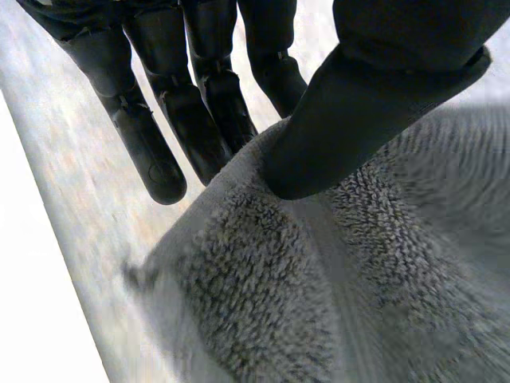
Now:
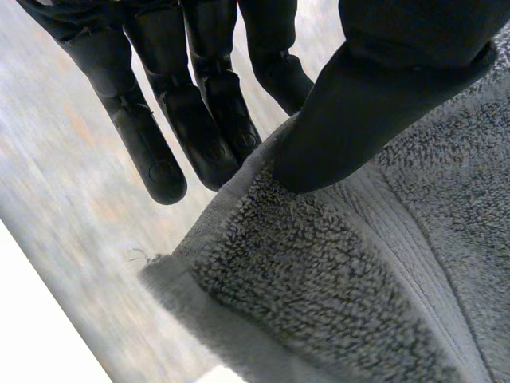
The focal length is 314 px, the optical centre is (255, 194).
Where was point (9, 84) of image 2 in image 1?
[80, 126]
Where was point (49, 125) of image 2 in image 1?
[108, 164]
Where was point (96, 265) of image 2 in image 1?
[131, 304]
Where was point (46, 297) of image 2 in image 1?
[80, 332]
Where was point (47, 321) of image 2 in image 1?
[76, 358]
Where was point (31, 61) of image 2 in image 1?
[101, 107]
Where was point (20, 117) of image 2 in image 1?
[84, 156]
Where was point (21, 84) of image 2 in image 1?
[89, 126]
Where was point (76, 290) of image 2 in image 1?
[109, 328]
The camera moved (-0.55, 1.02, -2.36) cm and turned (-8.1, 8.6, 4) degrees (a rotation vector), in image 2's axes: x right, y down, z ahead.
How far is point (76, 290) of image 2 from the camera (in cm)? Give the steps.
Same point in image 1: (109, 328)
Lens distortion: small
Corrected for the turn = (109, 328) rotated by (8.1, -8.6, -4) degrees = (66, 298)
Disparity in x = 66 - 76 = -10 px
Pixels from centre = 66 - 255 = -189 px
Depth = (focal length · move right - pixels from centre · move ahead) / disparity = (314 · (-0.55) - (-189) · (-2.36)) / (-10) = (-172.7 - 446.04) / (-10) = -618.74 / (-10) = 61.9 cm
